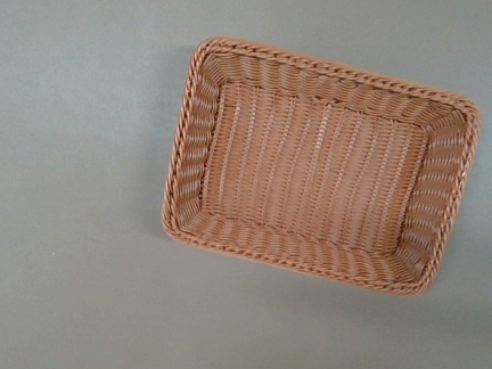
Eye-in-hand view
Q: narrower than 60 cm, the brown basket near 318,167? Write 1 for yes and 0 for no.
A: 1
